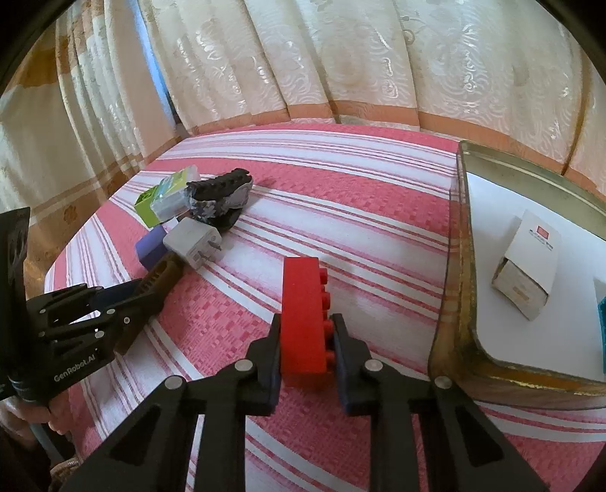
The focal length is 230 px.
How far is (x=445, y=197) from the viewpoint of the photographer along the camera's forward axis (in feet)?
0.61

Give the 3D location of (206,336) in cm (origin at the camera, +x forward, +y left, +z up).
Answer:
(14.0, 6.6, -5.1)

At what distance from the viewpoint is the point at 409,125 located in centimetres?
29.6

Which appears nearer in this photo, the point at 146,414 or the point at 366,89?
the point at 146,414

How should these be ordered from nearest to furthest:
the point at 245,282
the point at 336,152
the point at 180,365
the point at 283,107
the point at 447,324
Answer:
the point at 447,324
the point at 180,365
the point at 245,282
the point at 336,152
the point at 283,107

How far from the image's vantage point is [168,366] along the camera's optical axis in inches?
5.04

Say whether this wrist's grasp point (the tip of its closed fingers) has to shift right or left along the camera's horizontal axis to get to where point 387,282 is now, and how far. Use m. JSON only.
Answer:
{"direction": "right", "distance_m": 0.052}

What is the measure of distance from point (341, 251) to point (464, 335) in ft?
0.36

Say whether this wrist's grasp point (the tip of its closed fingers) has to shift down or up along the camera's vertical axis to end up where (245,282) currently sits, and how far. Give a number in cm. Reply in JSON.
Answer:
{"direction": "up", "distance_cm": 2.1}

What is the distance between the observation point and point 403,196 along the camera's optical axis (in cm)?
19.5

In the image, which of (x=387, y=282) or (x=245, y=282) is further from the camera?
(x=245, y=282)

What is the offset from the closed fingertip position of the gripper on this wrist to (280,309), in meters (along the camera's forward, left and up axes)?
(0.016, 0.017, 0.006)

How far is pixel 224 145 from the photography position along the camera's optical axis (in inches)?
15.71

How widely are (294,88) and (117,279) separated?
403 millimetres

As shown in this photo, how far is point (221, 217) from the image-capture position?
0.671ft

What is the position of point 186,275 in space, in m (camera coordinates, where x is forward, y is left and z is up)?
(0.182, 0.102, -0.012)

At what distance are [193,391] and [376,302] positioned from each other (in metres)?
0.11

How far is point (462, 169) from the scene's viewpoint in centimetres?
12.7

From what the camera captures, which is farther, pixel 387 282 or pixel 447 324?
pixel 387 282

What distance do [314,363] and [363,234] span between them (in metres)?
0.11

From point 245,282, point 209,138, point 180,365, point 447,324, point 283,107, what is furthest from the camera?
point 209,138

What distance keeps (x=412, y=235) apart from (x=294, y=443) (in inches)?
6.26

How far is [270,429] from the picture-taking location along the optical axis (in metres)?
0.10

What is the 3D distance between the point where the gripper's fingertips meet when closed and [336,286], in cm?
3.3

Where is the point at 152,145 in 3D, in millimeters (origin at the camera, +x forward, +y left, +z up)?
(500, 436, 330)

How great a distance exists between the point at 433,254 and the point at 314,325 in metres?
0.10

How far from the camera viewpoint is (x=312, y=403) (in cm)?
10.4
